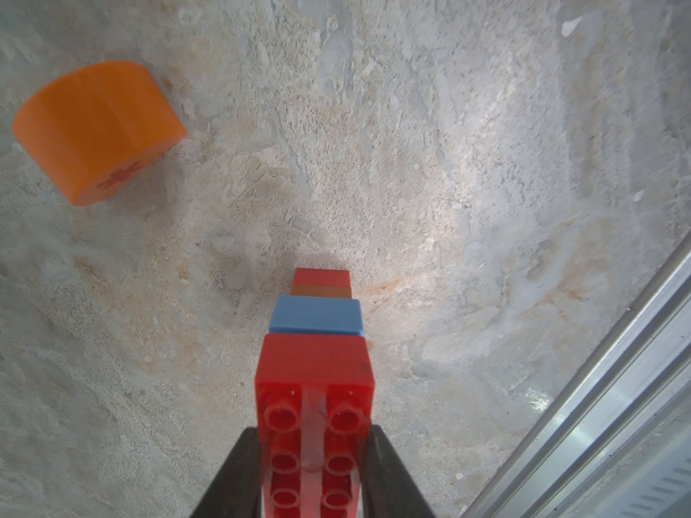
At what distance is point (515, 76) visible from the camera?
0.438 ft

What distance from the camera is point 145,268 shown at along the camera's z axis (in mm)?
158

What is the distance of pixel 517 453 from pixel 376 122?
249 mm

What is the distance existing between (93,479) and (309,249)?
30.3 cm

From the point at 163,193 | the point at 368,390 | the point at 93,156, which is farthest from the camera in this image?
the point at 163,193

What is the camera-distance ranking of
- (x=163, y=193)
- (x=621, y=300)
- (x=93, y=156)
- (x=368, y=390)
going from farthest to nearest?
(x=621, y=300) > (x=163, y=193) > (x=93, y=156) > (x=368, y=390)

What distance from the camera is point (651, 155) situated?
149 mm

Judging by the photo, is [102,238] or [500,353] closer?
[102,238]

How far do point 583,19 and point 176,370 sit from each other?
0.893 ft

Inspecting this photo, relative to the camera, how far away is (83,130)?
102 mm

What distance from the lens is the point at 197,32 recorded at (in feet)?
0.390

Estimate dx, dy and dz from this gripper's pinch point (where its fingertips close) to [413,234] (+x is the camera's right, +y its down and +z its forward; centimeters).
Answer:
(4.5, -6.6, 6.6)

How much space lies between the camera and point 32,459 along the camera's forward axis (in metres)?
0.224

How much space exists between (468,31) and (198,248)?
15.7cm

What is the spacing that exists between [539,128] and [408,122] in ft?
0.191

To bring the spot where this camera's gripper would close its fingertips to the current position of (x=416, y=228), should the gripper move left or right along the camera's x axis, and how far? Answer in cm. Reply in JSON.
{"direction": "right", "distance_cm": 4.6}

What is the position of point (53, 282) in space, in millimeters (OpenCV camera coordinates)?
(-180, 13, 159)

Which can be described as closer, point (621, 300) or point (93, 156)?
point (93, 156)

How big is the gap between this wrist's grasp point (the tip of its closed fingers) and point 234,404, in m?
0.141

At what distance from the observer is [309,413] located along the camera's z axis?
0.078 m

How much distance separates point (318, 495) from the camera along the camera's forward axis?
0.087m

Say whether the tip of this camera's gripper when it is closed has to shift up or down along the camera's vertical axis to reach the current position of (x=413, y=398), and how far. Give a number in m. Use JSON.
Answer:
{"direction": "down", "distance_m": 0.038}

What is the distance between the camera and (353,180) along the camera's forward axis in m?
0.146

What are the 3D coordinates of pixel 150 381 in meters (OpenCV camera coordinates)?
(-0.142, 0.083, 0.192)

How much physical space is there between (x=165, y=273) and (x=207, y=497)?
133 millimetres

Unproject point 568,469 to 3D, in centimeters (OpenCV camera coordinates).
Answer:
(17.2, 15.3, 23.7)
